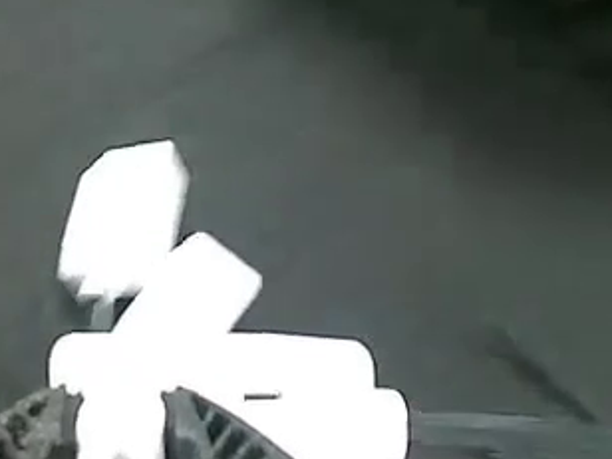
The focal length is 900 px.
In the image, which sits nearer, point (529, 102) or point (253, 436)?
point (253, 436)

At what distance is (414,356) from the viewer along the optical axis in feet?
1.06

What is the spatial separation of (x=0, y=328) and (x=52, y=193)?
59 mm

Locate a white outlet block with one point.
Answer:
[289, 392]

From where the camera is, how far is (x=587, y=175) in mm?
405

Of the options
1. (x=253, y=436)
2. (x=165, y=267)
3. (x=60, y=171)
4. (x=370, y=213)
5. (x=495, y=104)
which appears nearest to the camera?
(x=253, y=436)

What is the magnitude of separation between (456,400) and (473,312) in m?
0.04

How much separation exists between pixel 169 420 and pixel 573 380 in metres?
0.24

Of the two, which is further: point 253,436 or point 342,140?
point 342,140

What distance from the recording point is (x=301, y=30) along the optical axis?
407mm

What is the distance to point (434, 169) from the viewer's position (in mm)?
381

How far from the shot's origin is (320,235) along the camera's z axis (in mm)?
343

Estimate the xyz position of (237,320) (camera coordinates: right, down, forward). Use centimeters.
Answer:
(-2.3, 3.1, 30.8)

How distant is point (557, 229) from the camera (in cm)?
38.1

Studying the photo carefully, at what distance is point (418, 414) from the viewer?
0.31m

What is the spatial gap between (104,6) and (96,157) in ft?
0.28

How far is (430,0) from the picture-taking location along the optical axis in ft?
1.46

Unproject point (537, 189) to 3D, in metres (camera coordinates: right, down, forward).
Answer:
(0.094, -0.016, 0.391)
